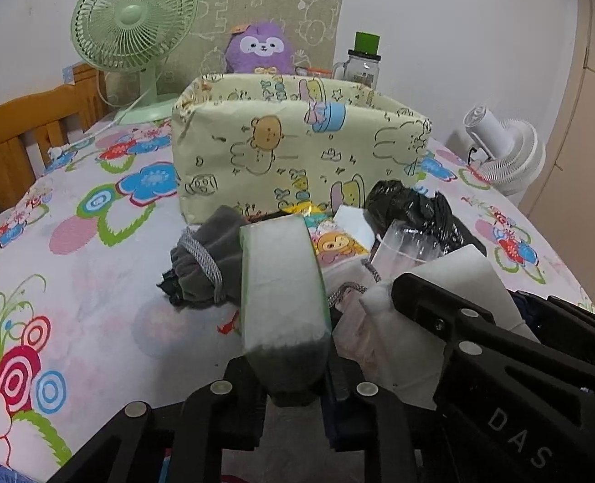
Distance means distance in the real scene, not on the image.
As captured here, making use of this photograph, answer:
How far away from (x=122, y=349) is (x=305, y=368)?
12.0cm

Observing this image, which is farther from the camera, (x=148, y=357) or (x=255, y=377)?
(x=148, y=357)

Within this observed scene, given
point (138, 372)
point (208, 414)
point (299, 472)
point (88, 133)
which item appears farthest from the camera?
point (88, 133)

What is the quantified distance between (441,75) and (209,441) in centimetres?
92.8

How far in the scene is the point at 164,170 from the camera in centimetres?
28.4

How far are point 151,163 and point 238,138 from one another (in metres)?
0.192

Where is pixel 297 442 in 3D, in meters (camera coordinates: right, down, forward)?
(0.000, 0.093, 0.106)

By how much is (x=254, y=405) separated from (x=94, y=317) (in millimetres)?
139

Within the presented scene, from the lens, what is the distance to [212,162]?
17.6 cm

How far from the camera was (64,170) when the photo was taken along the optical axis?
0.935 feet

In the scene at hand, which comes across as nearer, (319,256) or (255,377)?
(255,377)

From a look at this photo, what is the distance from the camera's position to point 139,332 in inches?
5.50

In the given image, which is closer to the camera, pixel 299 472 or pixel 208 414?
pixel 208 414

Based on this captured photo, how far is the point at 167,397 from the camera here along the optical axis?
11.5cm

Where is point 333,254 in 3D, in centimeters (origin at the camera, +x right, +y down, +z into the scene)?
(1.9, 0.7, 15.2)

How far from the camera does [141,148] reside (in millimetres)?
332

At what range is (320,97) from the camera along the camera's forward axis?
0.978ft

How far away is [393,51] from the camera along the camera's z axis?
59.0 cm

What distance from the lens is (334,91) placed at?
0.297 m

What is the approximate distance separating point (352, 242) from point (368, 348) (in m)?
0.062

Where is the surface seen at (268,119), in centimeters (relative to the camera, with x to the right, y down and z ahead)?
(-1.8, -7.7, 16.3)

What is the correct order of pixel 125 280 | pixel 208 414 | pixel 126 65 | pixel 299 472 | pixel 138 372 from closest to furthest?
pixel 208 414 < pixel 299 472 < pixel 138 372 < pixel 125 280 < pixel 126 65

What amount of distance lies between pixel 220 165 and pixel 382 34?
674 mm
